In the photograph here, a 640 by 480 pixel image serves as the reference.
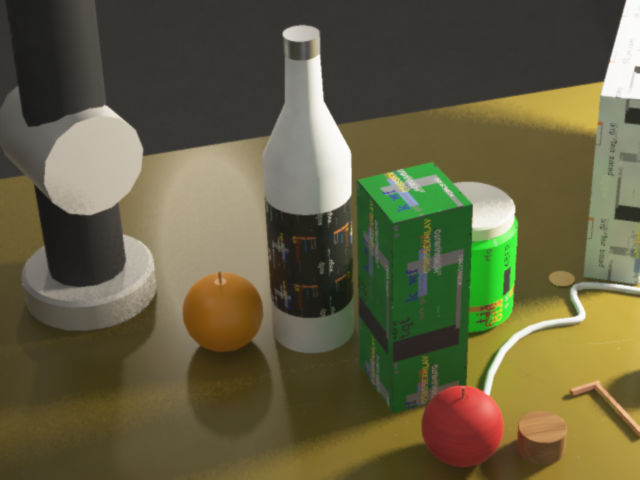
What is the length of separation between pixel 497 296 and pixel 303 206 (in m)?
0.21

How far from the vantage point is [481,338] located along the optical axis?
126.3 centimetres

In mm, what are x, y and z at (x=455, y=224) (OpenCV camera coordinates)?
(108, -12, 1095)

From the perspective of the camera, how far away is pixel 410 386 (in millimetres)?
1170

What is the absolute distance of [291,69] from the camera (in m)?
1.12

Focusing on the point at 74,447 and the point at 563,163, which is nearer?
the point at 74,447

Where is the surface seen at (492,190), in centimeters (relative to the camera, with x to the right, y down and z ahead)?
(15.8, -4.5, 125.6)

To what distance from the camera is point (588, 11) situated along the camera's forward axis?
3.52 meters

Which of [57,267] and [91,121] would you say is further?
[57,267]

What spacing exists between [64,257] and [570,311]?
18.74 inches

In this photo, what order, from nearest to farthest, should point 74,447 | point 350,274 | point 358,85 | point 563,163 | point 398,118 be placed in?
point 74,447 → point 350,274 → point 563,163 → point 398,118 → point 358,85

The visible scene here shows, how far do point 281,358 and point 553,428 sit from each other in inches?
10.32

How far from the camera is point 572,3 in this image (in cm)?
355.9

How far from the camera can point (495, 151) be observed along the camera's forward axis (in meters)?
1.54

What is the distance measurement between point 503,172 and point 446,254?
419mm

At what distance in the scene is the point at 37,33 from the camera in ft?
3.76

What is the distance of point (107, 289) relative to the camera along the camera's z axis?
50.60 inches
